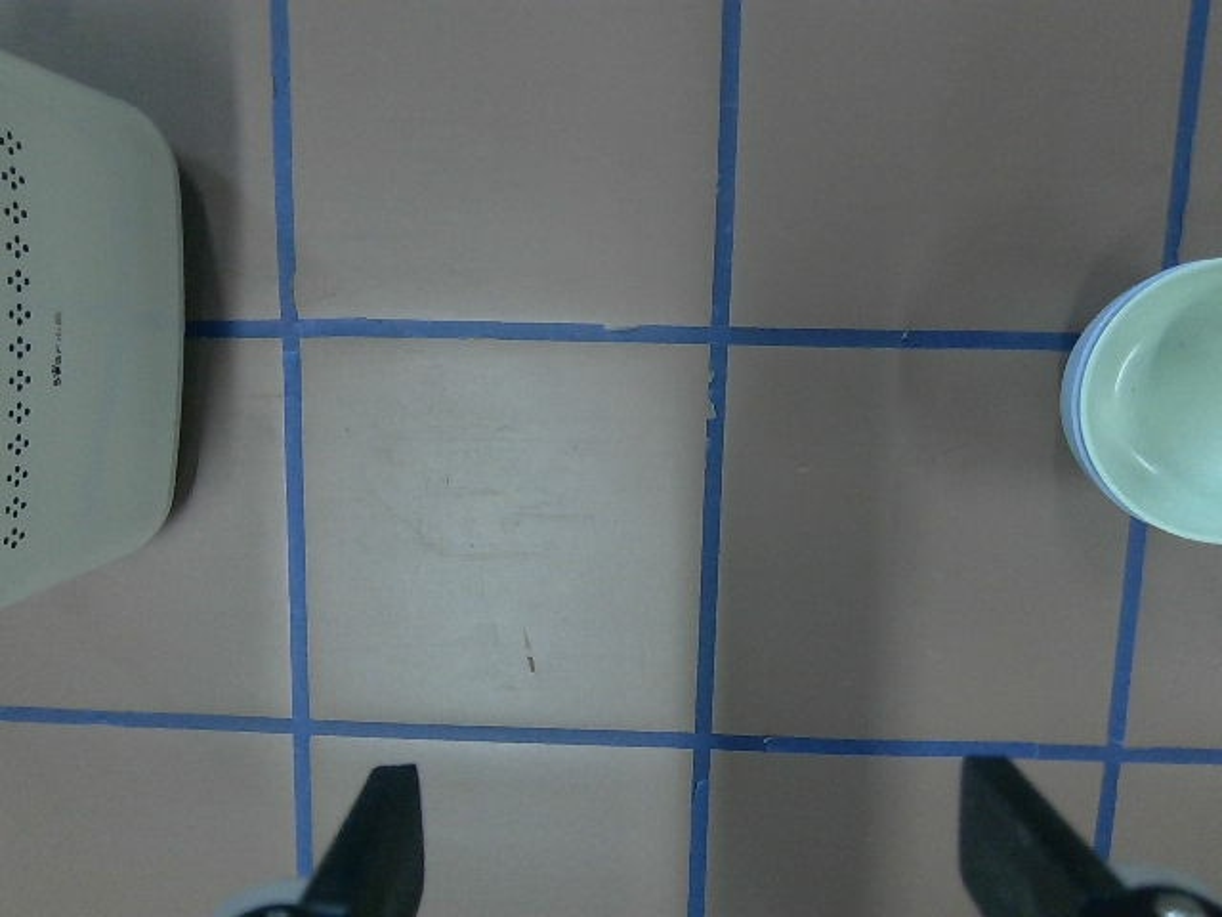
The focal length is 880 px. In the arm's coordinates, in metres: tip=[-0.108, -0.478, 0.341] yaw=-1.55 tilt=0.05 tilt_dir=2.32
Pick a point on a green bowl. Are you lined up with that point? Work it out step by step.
Green bowl: at (1163, 402)
Spot straight below the gripper: (662, 475)
Error right in the picture ≈ 0.273 m
Error up in the picture ≈ 0.041 m
Picture right, in the arm's axes = (cos(yaw), sin(yaw)) = (cos(-1.55), sin(-1.55)) = (0.021, -1.000)
Picture up, in the arm's axes = (-sin(yaw), cos(yaw)) = (1.000, 0.021)
Move = error right * picture right + error up * picture up = 0.273 * (0.021, -1.000) + 0.041 * (1.000, 0.021) = (0.047, -0.272) m
Target = tip + move = (-0.108, -0.478) + (0.047, -0.272) = (-0.061, -0.750) m
Length of the move = sqrt(0.047^2 + (-0.272)^2) = 0.276 m
Lined up (within 0.02 m)? 0.276 >= 0.02, so no
